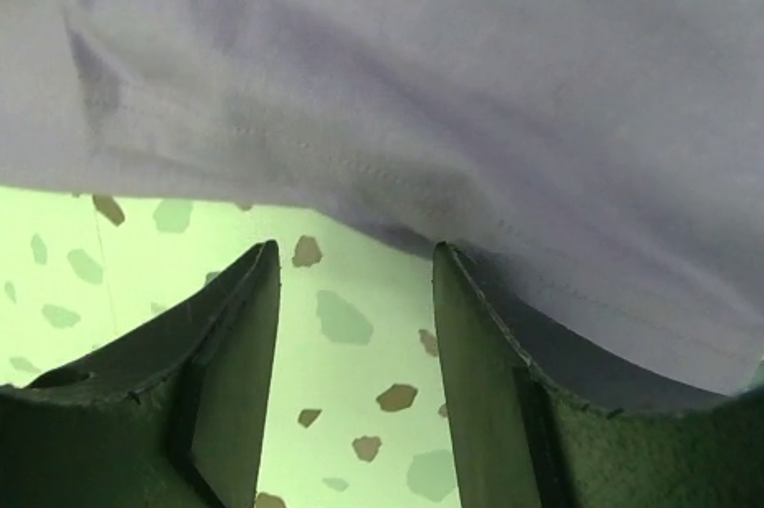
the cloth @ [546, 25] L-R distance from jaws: right 43 mm
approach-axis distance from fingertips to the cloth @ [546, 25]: 39 mm
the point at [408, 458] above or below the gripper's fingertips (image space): below
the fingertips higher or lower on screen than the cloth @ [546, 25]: lower
